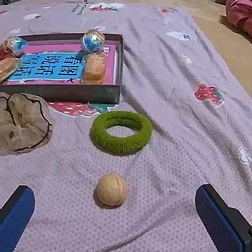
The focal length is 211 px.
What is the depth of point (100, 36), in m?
0.43
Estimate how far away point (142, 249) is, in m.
0.18
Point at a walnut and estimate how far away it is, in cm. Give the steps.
Position in the image: (110, 190)
Endpoints: (94, 190), (128, 190)
Span in the image = 128 - 94 = 34 px
True span ~ 3.5 cm
Depth = focal length * true span / span in the image = 211 * 3.5 / 34 = 21.7 cm
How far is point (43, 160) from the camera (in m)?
0.24
